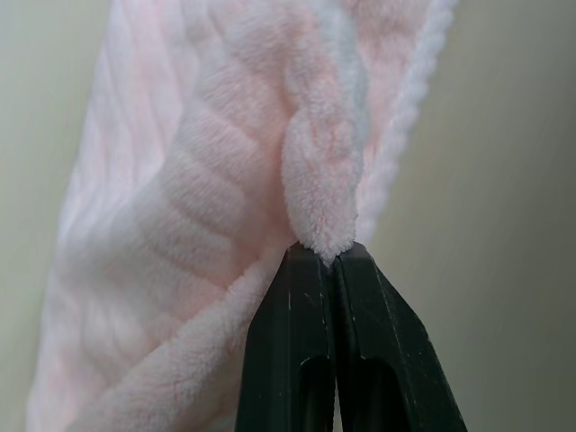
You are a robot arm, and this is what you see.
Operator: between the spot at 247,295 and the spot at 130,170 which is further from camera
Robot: The spot at 130,170, I'd say.
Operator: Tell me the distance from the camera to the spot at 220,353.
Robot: Roughly 7.8 cm from the viewpoint.
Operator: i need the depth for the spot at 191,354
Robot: The camera is 7.9 cm from the spot at 191,354.
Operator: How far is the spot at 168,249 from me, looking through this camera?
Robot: Looks like 10.1 cm.
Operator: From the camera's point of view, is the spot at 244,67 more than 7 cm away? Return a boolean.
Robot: true
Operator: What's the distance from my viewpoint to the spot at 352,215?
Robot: That's 8.5 cm.
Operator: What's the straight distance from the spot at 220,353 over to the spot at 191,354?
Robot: It's about 0.7 cm.
